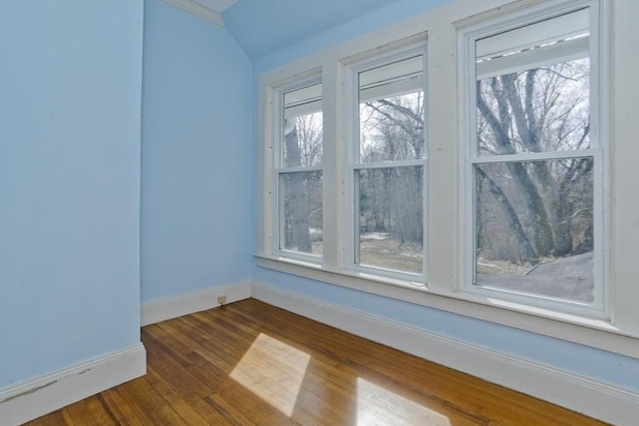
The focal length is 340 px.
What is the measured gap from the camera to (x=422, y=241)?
93.7 inches

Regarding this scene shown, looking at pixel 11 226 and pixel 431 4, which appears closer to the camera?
pixel 11 226

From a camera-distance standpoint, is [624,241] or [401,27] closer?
[624,241]

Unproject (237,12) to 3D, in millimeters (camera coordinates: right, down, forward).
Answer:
(-744, -1816, 3066)

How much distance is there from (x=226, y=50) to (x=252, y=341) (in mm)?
2691

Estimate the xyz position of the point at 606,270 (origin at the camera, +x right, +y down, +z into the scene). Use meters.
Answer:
(1.42, 0.28, 1.66)

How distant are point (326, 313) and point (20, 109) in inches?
92.4

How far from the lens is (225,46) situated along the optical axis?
3.28m

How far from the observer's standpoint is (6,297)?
5.32ft

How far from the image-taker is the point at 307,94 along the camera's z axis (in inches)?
125

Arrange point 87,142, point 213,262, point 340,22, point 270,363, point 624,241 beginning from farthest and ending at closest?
point 213,262 → point 340,22 → point 270,363 → point 87,142 → point 624,241

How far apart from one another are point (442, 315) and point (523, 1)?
1894mm

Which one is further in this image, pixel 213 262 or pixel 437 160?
pixel 213 262

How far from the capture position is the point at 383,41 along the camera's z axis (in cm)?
241

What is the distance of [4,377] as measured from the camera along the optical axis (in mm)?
1613

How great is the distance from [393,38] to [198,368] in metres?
2.55

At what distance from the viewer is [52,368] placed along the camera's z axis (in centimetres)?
175

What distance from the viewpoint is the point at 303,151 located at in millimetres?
3195

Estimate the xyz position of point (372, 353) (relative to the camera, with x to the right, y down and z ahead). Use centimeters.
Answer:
(37, 96, 232)

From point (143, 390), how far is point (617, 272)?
2518 mm

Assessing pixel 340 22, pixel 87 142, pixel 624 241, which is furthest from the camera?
pixel 340 22

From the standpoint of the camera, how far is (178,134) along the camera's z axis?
2990 mm

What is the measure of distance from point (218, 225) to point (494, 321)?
246 cm
